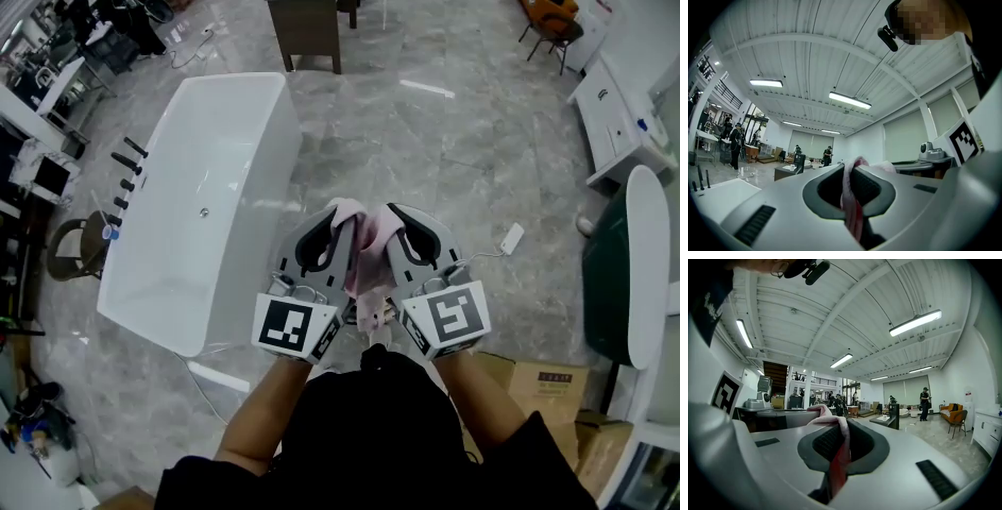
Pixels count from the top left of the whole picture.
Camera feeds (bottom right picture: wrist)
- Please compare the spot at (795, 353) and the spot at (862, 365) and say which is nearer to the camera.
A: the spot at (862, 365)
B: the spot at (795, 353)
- B: the spot at (795, 353)
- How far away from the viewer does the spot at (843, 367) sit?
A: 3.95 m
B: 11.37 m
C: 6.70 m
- A: 3.95 m
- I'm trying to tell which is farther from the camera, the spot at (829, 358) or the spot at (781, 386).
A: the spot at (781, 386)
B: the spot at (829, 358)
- A: the spot at (781, 386)
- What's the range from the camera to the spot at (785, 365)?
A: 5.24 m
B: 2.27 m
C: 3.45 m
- C: 3.45 m
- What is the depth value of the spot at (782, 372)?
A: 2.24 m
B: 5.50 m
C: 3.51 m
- C: 3.51 m
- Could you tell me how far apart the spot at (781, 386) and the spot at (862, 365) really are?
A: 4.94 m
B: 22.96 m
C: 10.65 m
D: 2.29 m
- A: 4.94 m
